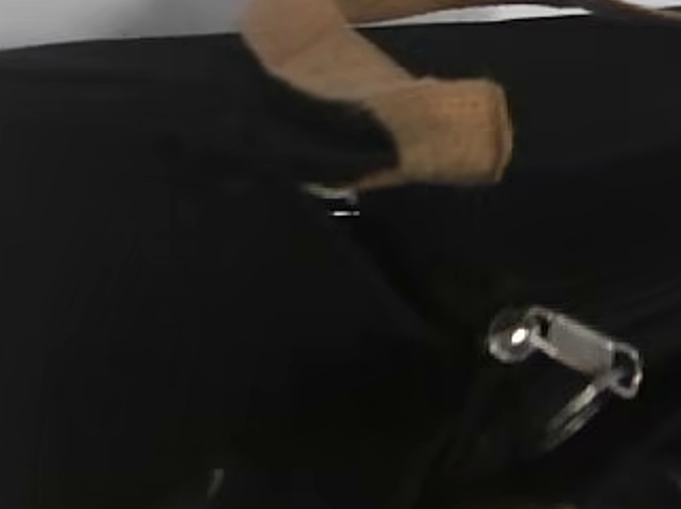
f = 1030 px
Query: I need to know if the surface at (102, 330) is closer than 5 inches to the camera.
Result: No
Query: Please verify whether the lens is less than 6 inches from the surface at (30, 393).
Result: No
Query: What's the 3D distance the surface at (77, 189) to the surface at (1, 148)? (Unit: inches) Digits only.
Result: 0.9
Query: What's the range from the camera to the surface at (5, 389)? (Unit: inches) Digits only.
Result: 10.9
Query: Can you tell how far the surface at (1, 148) is from the camera? (Unit: inches) Digits only.
Result: 10.8
Query: How far away from the viewer does the surface at (83, 189) sit? (Unit: inches) Digits only.
Result: 10.6
Query: depth of the surface at (94, 296)
(Unit: inches) Digits only.
Result: 10.7
